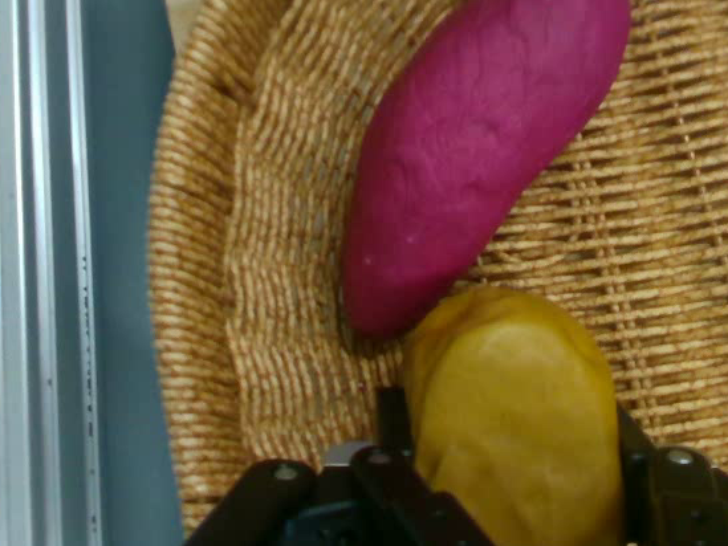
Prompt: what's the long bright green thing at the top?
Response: the long thing at the top isn't green, it's magenta and looks like a sweet potato.

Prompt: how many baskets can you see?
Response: just one

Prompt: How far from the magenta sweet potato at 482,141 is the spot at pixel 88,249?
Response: 176 millimeters

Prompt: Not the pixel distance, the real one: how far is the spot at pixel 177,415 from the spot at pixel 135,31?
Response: 178 millimeters

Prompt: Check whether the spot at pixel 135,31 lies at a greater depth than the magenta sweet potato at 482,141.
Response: Yes

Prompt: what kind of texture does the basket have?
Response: a woven, wicker-like texture

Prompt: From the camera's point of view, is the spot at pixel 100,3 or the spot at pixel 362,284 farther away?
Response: The spot at pixel 100,3

